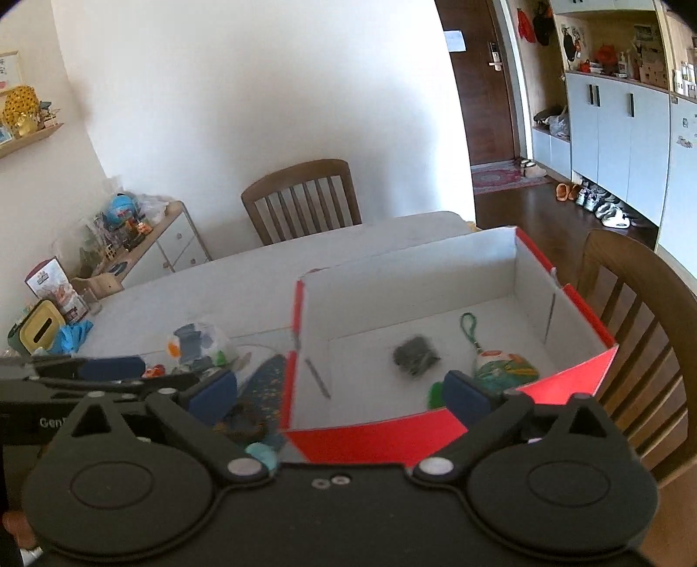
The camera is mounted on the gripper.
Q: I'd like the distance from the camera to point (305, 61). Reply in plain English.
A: Seen from the camera, point (305, 61) lies at a depth of 100.1 centimetres.
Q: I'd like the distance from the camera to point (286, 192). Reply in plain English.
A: Seen from the camera, point (286, 192) lies at a depth of 129.0 centimetres.
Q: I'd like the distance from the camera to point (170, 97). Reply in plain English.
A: Seen from the camera, point (170, 97) lies at a depth of 103.6 centimetres.
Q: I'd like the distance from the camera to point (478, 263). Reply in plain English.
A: Seen from the camera, point (478, 263) lies at a depth of 38.1 centimetres.
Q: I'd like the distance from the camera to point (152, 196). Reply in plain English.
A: Seen from the camera, point (152, 196) lies at a depth of 128.7 centimetres.
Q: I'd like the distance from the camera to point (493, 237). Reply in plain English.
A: Seen from the camera, point (493, 237) lies at a depth of 35.9 centimetres.
